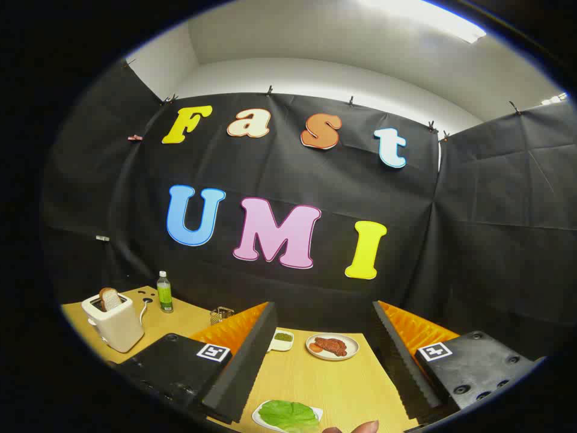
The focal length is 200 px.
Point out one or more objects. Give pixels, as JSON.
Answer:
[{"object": "white tray", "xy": [317, 412]}, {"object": "bench", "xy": [347, 385]}, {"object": "bread slice", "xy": [110, 298]}, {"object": "toaster", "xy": [116, 325]}, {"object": "leafy greens", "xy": [288, 415]}]

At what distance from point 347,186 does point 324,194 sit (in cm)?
11.5

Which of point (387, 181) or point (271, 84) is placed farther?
point (271, 84)

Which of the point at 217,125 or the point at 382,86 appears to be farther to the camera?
the point at 382,86

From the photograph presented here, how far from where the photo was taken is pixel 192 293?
2.760 feet

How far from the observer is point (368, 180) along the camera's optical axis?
876 mm

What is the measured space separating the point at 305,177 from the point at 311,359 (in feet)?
2.799

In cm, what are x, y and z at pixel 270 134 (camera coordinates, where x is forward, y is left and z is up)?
(94.6, 11.3, 48.6)

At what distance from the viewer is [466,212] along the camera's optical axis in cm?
58.2

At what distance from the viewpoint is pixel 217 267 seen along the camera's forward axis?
85.1 cm

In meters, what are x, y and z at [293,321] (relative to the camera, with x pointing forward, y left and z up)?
(0.784, 0.000, -0.546)

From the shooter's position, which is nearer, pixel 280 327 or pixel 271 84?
pixel 280 327

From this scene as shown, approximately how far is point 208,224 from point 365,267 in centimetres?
76.4

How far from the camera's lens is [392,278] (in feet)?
2.593

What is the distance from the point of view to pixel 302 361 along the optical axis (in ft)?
1.565

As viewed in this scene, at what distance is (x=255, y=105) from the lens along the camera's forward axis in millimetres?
996

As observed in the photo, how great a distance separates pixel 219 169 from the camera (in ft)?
3.053

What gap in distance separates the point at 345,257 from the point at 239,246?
474 millimetres
